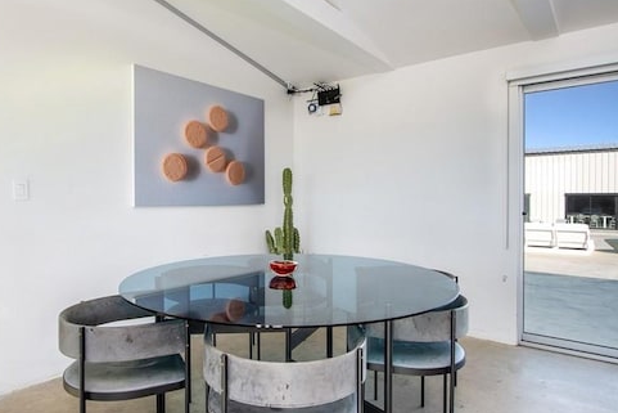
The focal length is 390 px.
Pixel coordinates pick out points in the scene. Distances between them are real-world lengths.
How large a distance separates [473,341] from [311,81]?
9.23 ft

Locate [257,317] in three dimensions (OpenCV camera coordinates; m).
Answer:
(-0.19, 0.40, 1.42)

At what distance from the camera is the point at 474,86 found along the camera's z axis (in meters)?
3.25

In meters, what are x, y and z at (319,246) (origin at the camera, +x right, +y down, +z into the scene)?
(0.10, 0.42, 4.14)

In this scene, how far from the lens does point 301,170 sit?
4234 mm

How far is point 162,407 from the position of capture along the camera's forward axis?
1940 millimetres

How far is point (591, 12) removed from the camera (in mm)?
2606

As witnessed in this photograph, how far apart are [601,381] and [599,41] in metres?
2.24

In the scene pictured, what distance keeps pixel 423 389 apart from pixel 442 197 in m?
1.75

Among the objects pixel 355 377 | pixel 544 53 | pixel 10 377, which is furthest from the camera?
pixel 544 53

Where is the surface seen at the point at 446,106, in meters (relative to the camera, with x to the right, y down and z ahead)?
(1.16, -0.86, 3.39)

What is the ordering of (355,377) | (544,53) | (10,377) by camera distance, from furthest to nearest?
(544,53) > (10,377) > (355,377)

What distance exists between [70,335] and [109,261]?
132 centimetres

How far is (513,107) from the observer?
10.2ft

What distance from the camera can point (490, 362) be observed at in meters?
2.77

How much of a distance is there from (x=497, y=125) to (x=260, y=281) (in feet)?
7.63

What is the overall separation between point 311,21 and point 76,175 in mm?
1846

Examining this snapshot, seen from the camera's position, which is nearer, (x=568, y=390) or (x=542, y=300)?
(x=568, y=390)

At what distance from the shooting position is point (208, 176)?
3.24 meters

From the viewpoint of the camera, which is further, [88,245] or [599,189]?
[599,189]

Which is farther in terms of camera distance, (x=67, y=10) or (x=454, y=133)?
(x=454, y=133)

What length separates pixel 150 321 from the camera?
106 inches

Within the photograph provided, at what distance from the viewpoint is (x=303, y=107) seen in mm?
4214
